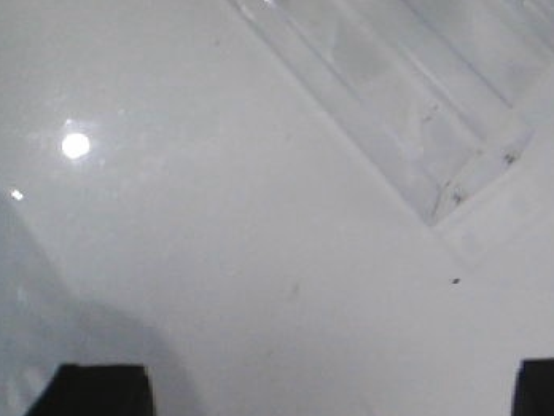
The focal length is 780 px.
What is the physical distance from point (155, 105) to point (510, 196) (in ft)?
0.572

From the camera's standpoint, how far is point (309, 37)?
1.307ft

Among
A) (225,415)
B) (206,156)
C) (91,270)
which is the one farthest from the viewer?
(206,156)

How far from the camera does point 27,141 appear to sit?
37.6 cm

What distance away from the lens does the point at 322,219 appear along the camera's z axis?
356 millimetres

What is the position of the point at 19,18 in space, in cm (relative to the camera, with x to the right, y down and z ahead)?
(-13.0, -9.6, 40.7)

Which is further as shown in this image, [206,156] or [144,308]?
[206,156]

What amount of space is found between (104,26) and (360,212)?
164mm

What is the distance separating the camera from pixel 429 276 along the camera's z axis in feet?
1.126

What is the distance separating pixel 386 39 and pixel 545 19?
84 millimetres

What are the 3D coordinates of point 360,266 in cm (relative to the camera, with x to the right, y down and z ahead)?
(3.7, 2.6, 34.6)

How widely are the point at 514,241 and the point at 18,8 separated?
272mm

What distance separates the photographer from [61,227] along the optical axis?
357mm

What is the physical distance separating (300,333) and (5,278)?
0.130 metres

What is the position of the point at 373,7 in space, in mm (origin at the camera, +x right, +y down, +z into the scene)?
(50, -104, 406)

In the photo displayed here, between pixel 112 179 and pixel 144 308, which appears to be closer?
pixel 144 308

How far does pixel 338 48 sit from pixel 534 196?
0.399 feet

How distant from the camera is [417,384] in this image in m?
0.324

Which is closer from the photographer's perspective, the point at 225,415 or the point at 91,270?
the point at 225,415

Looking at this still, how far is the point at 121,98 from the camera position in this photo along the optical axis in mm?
386

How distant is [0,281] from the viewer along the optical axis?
0.347 m

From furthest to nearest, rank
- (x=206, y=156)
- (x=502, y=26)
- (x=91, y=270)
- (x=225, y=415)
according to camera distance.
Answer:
(x=502, y=26) → (x=206, y=156) → (x=91, y=270) → (x=225, y=415)

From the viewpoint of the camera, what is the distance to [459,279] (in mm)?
342
